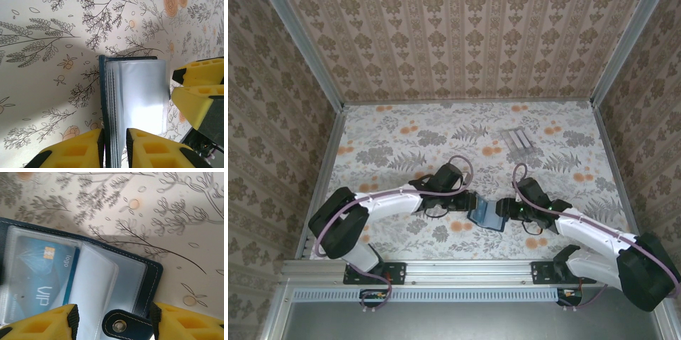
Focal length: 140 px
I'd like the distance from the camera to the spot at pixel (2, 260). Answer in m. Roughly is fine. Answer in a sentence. Seen from the camera, the spot at pixel (2, 260) lies at a depth of 0.12 m.
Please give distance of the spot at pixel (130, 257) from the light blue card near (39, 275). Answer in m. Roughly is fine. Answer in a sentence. Taking depth into account, the spot at pixel (130, 257) and the light blue card near (39, 275) are 0.08 m apart.
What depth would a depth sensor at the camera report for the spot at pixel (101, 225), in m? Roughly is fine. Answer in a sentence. The spot at pixel (101, 225) is at a depth of 0.14 m.
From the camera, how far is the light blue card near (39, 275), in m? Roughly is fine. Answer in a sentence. Measured from the camera, the light blue card near (39, 275) is 0.13 m away.
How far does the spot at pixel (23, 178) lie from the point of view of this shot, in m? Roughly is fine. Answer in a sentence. From the lens, the spot at pixel (23, 178) is about 0.20 m away.
